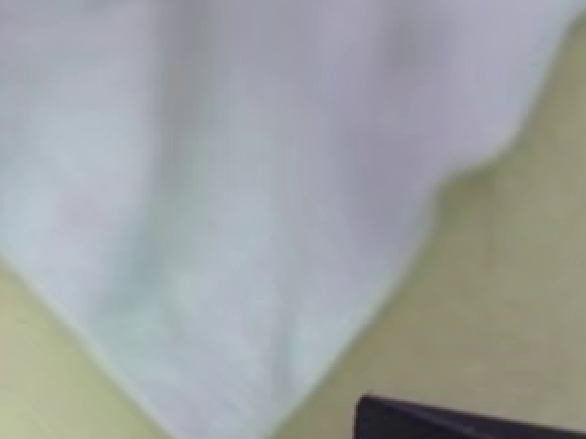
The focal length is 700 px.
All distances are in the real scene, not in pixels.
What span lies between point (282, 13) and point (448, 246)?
0.231ft

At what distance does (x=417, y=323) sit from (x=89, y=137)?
9.1cm

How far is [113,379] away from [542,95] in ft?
0.44

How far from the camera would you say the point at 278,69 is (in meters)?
0.16

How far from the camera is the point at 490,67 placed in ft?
0.58

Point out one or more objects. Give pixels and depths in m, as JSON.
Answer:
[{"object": "shirt", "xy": [208, 184], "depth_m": 0.152}]

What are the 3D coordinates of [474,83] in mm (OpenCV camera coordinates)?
(48, -35, 175)

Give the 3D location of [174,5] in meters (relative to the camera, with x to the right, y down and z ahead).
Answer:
(-0.025, -0.048, 0.147)

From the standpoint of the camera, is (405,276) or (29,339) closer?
(29,339)

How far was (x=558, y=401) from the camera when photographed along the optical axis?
192 mm

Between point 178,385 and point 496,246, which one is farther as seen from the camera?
point 496,246

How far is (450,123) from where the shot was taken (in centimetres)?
17.3

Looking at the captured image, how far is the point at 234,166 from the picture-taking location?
0.15 m

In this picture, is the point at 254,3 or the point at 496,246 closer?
the point at 254,3

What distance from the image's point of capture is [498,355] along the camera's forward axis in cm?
18.2

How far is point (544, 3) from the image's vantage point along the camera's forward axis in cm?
18.3

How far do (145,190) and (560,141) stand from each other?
0.12 metres

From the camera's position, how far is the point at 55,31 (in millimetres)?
139
